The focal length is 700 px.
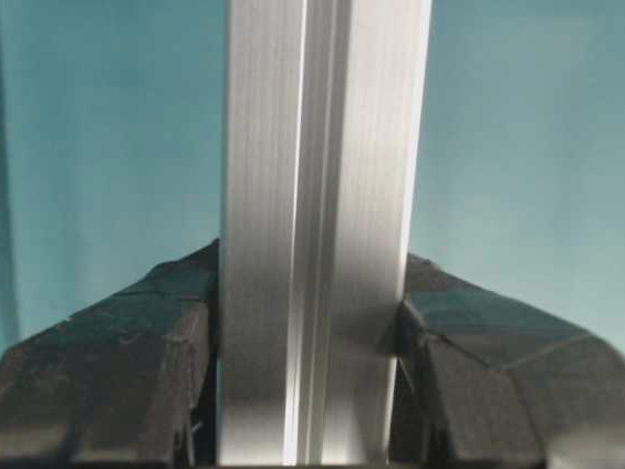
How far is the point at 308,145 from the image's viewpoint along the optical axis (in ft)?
0.360

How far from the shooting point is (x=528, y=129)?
37.5cm

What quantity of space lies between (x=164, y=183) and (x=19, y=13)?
0.111 meters

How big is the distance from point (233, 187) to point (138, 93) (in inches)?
10.83

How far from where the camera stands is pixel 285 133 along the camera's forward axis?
0.351 ft

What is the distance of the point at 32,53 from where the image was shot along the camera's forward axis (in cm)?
35.7

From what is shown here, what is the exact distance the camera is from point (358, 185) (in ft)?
0.356

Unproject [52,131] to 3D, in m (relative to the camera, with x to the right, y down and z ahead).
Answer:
(-0.137, -0.054, 0.369)

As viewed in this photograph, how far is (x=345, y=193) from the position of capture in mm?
108

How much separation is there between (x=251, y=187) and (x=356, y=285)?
0.023m

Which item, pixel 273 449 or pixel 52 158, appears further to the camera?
pixel 52 158

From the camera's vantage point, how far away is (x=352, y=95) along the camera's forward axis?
0.345 feet

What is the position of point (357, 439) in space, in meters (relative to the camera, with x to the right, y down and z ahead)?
(0.008, 0.035, 0.120)

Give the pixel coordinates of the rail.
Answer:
(323,163)

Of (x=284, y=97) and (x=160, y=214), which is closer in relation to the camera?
(x=284, y=97)

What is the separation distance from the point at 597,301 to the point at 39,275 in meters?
0.316

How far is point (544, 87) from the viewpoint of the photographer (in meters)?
0.368
